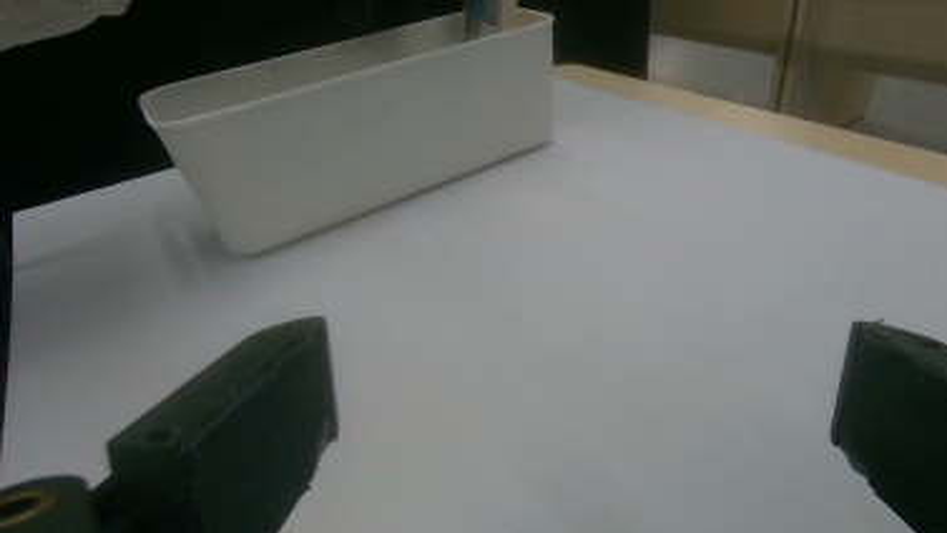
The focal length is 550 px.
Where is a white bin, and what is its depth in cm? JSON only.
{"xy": [307, 134], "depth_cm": 33.7}
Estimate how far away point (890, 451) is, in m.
0.08
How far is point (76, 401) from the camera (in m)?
0.27
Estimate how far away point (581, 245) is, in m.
0.33
